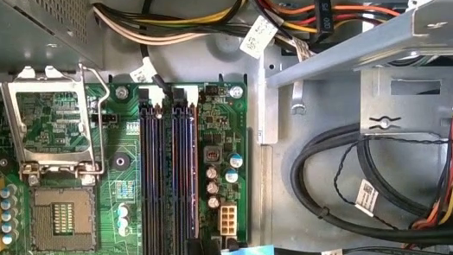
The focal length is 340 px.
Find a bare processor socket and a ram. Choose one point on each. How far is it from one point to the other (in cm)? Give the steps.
Bare processor socket: at (65, 218), depth ≈ 21.9 cm
Ram: at (185, 183), depth ≈ 21.2 cm
Gap across the image ≈ 8.0 cm
Depth gap = 21.9 - 21.2 = 0.7 cm
Total distance = √(gap across the image² + depth gap²) = √(8.0² + 0.7²) = 8.0 cm
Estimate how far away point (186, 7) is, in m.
0.221
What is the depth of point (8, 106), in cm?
19.2
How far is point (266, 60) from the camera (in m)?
0.218
